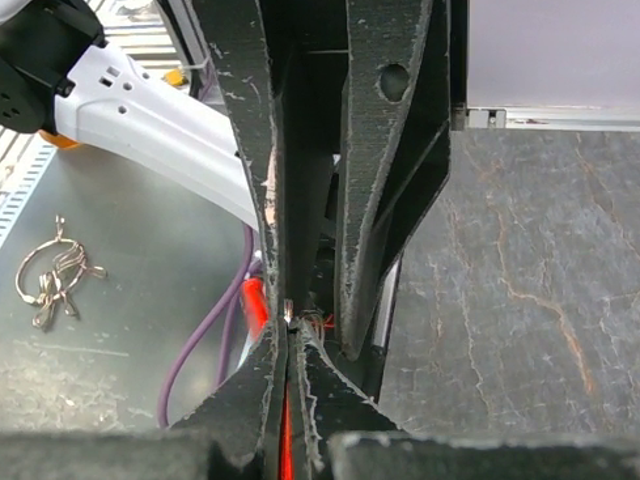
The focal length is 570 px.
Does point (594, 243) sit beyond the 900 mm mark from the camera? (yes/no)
no

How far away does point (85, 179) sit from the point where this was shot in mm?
Close to 689 mm.

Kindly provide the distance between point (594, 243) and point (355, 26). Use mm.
Somewhere around 465 mm.

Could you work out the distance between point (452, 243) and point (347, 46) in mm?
They're about 422 mm apart.

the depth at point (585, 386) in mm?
It's 458 mm away.

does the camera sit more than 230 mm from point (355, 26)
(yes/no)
no

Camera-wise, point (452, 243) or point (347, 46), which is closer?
It looks like point (347, 46) is nearer.

